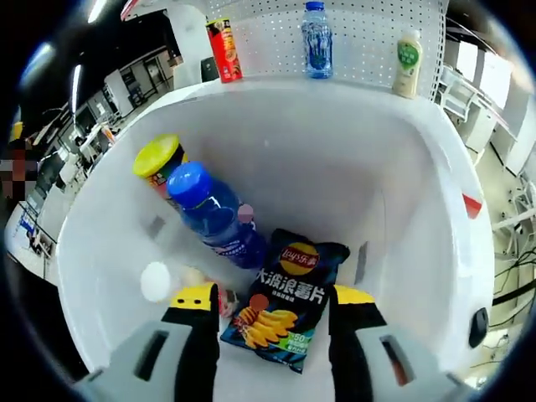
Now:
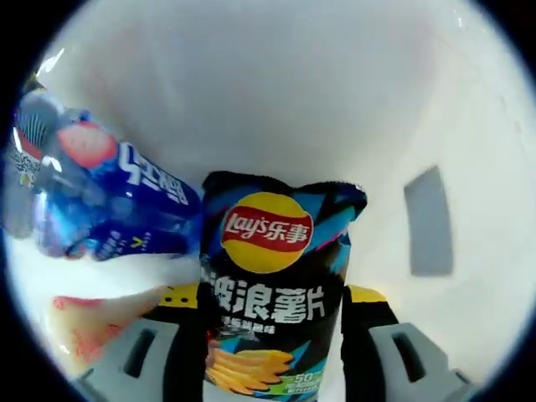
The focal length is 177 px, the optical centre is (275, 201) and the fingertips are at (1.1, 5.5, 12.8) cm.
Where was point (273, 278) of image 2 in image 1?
[298, 277]
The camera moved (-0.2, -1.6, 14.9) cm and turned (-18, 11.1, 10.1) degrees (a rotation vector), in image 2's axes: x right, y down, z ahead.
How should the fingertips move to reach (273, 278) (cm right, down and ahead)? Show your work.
In image 1: (298, 277)
Lens distortion: too large to triangulate
Estimated depth ~ 8.6 cm
Right of the camera ~ -0.1 cm
Down from the camera ~ 4.0 cm
From the fingertips = (right, down, depth) - fingertips = (-0.1, 4.0, 8.6) - (1.1, 5.5, 12.8) = (-1.2, -1.5, -4.2) cm
Between the fingers? maybe
